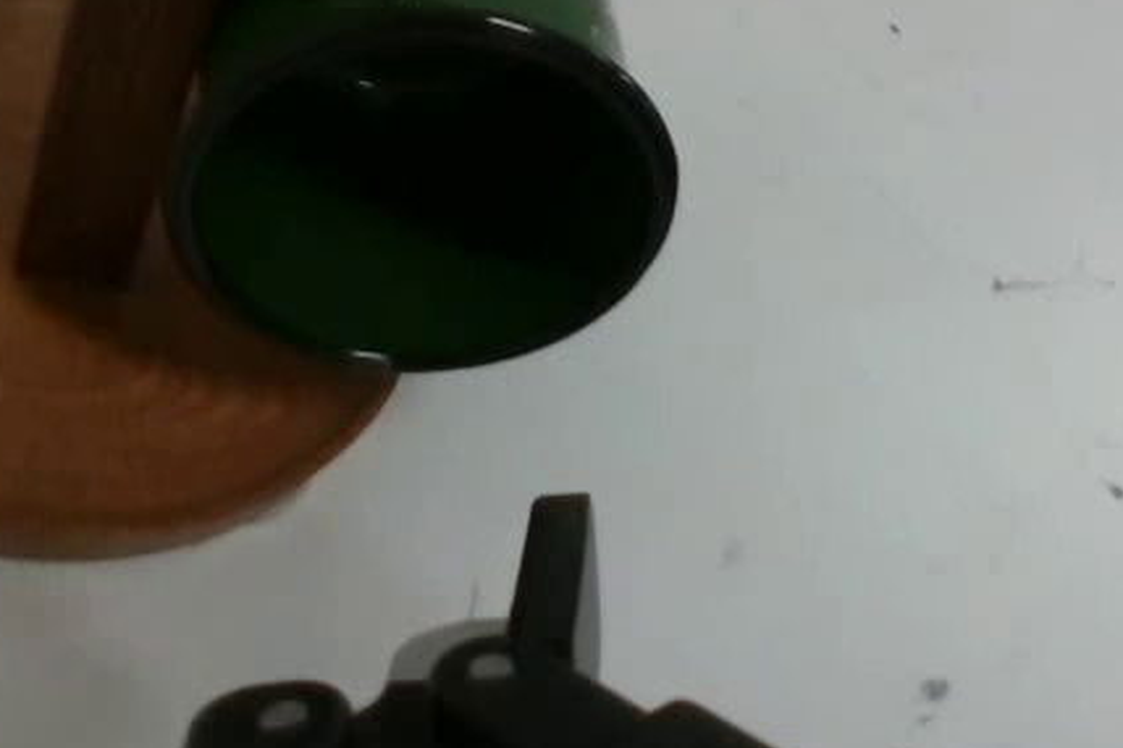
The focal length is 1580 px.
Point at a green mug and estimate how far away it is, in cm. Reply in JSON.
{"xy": [426, 174], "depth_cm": 33.8}
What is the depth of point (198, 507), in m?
0.317
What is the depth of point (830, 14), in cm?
53.4
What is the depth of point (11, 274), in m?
0.326
